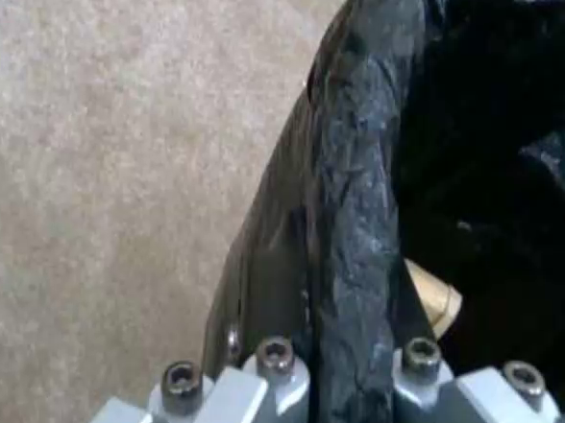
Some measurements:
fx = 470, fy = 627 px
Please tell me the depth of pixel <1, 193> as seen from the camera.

40.5 centimetres.

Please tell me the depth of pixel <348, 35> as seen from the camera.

12.0 centimetres.

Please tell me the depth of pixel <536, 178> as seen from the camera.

20.8 centimetres.

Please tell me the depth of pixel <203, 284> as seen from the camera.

48.5 centimetres.

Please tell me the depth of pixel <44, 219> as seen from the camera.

41.7 centimetres.

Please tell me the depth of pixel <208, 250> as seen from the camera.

50.5 centimetres.

